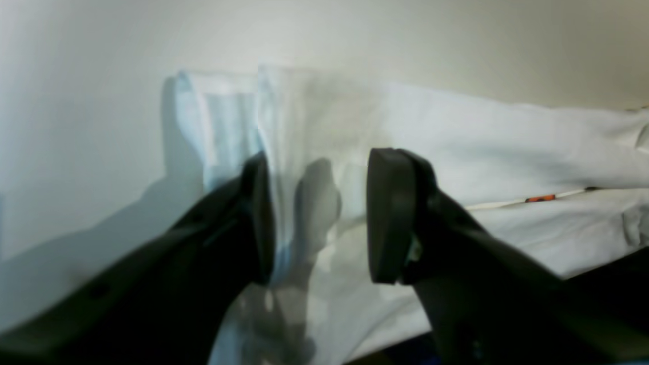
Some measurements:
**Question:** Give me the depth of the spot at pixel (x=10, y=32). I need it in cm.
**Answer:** 11.3 centimeters

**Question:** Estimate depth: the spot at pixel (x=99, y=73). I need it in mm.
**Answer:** 126 millimeters

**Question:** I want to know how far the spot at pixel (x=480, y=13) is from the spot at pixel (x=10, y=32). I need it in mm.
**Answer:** 240 millimeters

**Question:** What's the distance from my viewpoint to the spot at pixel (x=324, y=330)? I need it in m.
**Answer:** 0.168 meters

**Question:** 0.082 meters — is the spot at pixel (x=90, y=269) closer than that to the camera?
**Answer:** No

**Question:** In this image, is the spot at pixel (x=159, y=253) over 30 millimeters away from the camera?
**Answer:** Yes

